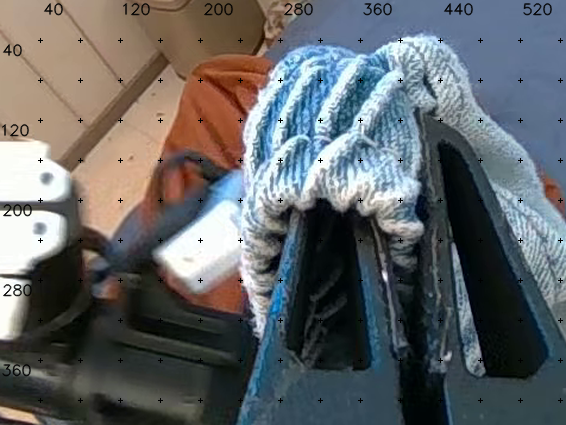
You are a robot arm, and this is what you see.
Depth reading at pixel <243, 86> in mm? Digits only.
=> 886
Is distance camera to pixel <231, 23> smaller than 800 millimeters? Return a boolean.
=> False
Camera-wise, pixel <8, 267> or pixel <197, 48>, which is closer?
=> pixel <8, 267>
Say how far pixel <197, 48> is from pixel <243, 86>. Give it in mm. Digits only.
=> 862
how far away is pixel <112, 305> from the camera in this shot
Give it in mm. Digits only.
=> 343
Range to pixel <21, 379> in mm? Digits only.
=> 329
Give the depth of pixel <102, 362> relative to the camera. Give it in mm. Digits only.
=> 333
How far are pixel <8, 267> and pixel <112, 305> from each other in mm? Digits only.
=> 71
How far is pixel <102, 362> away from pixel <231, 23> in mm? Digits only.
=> 1484
